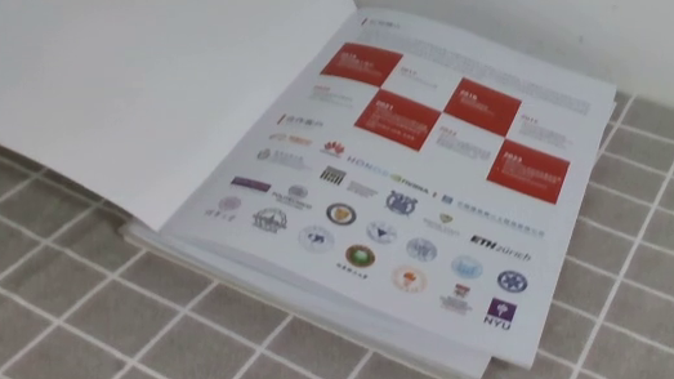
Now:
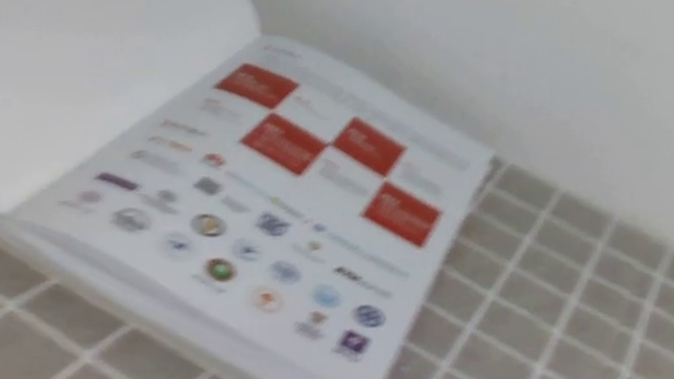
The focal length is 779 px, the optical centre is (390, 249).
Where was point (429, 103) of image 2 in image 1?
[539, 50]
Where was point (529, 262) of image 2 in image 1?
[673, 199]
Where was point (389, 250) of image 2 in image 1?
[523, 210]
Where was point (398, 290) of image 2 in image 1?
[537, 251]
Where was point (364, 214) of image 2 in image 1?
[489, 178]
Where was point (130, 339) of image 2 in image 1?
[294, 329]
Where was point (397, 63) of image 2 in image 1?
[500, 15]
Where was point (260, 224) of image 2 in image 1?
[389, 205]
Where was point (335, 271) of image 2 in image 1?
[470, 240]
